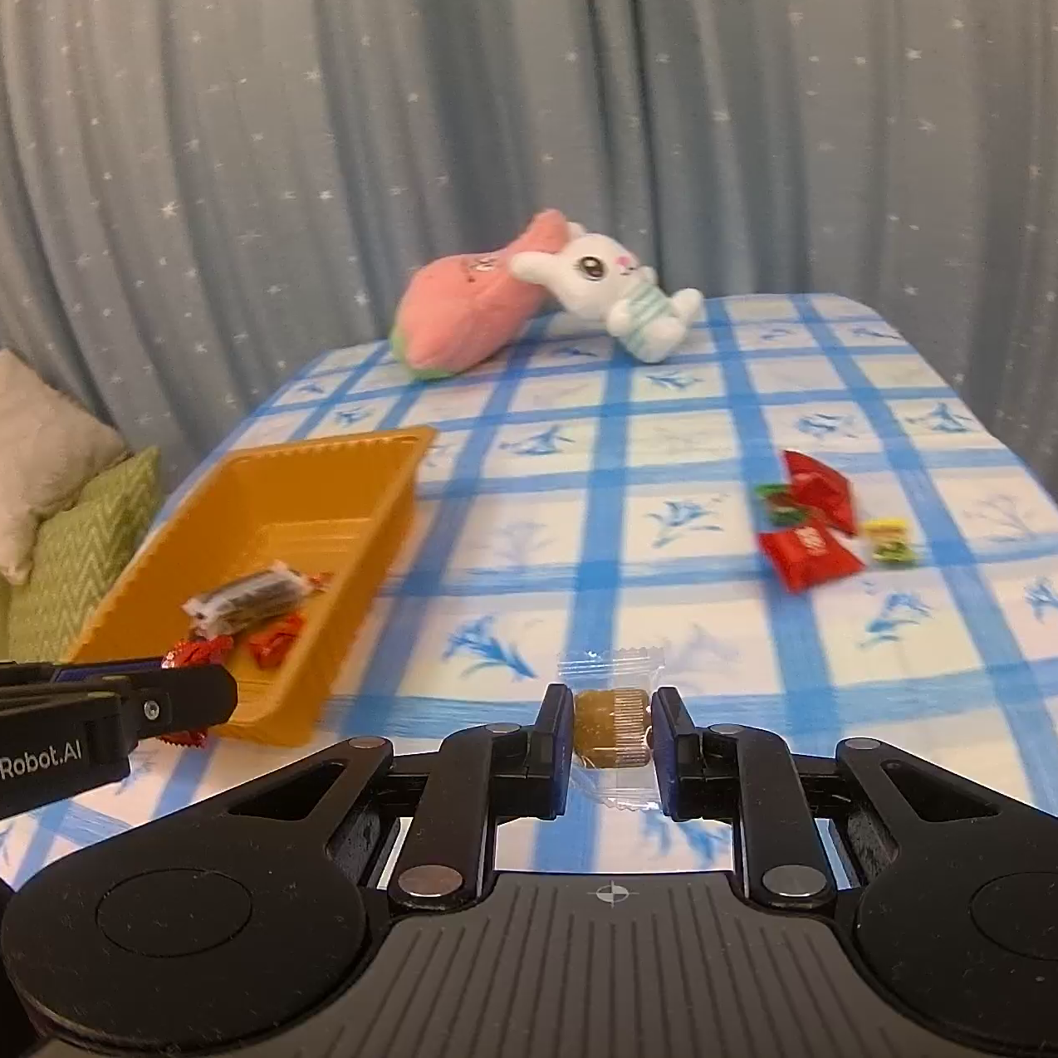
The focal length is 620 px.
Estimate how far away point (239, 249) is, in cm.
78.1
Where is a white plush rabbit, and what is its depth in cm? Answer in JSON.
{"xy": [596, 276], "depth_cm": 56.6}
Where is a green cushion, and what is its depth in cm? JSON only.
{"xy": [89, 542], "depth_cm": 73.1}
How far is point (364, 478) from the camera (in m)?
0.456
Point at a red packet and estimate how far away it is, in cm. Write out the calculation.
Location: (809, 557)
Edge pixels: (802, 525), (821, 582)
Span in pixels = sqrt((821 - 802)^2 + (582 - 525)^2) = 60 px
Physical span: about 3.5 cm
Distance = focal length * physical span / span in pixels = 620 * 3.5 / 60 = 36.2 cm
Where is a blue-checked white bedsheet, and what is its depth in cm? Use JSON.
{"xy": [582, 516], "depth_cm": 43.7}
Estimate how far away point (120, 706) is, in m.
0.155
